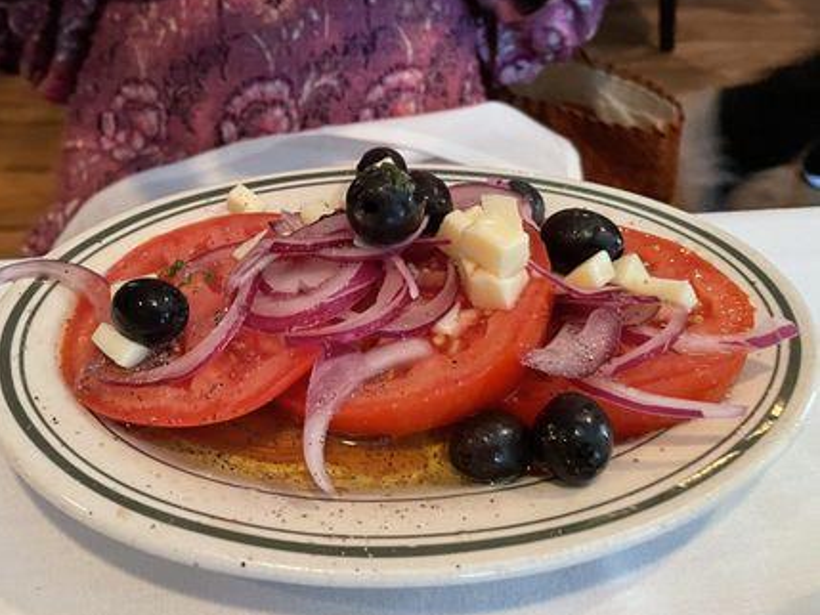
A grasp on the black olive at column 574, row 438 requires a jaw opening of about 2.4 centimeters.
